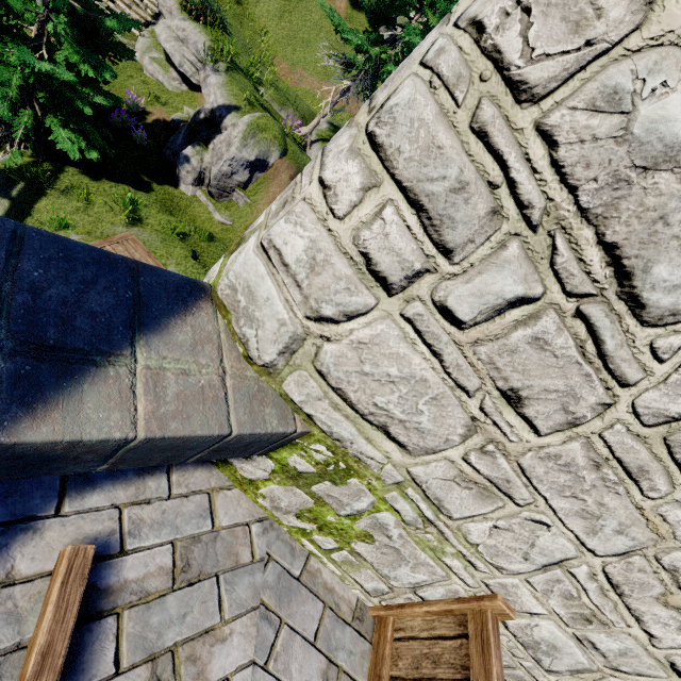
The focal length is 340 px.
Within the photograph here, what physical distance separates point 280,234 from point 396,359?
0.87 metres

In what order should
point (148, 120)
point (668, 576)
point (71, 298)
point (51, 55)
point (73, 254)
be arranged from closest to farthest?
point (71, 298) → point (73, 254) → point (668, 576) → point (51, 55) → point (148, 120)

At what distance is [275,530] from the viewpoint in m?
2.77

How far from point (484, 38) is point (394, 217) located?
647mm

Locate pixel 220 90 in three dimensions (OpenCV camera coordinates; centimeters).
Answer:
(-408, -850, 1160)

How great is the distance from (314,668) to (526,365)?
268 centimetres

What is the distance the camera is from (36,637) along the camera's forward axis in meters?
1.55

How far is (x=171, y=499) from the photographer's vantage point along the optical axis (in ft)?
7.64

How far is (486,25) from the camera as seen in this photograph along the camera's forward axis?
117 centimetres

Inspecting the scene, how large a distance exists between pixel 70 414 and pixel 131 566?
1310mm

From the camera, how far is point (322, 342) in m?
1.80

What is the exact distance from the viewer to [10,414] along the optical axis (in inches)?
44.5

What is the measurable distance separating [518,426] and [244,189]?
12214 mm

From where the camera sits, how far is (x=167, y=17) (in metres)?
13.8

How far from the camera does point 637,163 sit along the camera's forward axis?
112cm

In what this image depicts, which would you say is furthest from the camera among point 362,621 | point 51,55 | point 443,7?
point 443,7

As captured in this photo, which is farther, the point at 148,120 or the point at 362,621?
the point at 148,120

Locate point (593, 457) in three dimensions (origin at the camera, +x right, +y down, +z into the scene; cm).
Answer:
(127, 59, 172)

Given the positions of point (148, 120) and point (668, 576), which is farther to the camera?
point (148, 120)

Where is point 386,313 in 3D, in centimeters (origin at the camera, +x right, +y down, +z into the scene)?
(22, -13, 162)

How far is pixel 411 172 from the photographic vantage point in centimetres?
138

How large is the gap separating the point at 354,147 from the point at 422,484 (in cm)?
192
